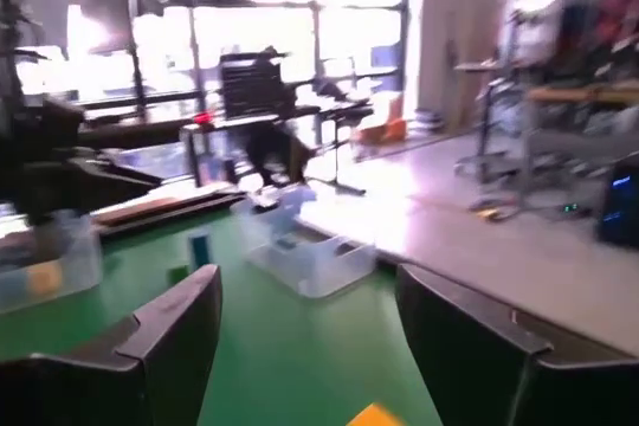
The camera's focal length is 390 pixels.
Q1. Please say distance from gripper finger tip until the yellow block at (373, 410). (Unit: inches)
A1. The yellow block at (373, 410) is located 10.7 inches from the end effector's fingertips.

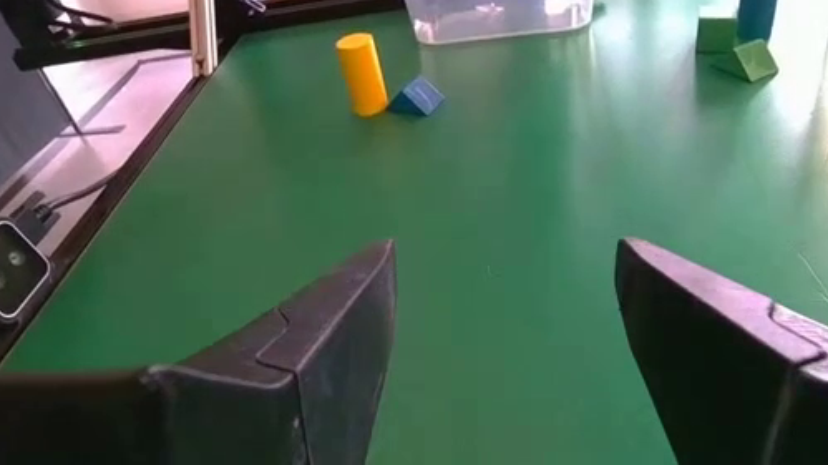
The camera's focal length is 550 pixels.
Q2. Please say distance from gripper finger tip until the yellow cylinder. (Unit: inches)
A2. The yellow cylinder is located 13.6 inches from the end effector's fingertips.

